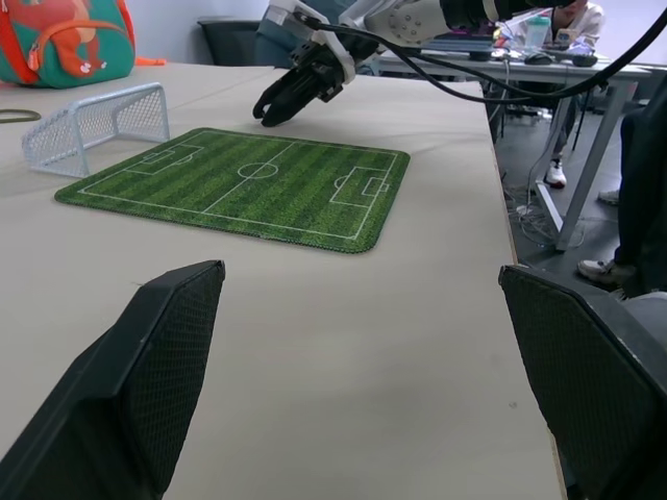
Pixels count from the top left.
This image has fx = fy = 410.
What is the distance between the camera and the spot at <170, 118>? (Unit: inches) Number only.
19.1
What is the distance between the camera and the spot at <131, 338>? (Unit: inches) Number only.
2.5
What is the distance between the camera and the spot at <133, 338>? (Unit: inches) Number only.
2.5
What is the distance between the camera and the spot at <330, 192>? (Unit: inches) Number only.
12.1
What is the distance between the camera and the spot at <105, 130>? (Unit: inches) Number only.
16.6
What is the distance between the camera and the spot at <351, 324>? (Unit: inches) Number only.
7.2
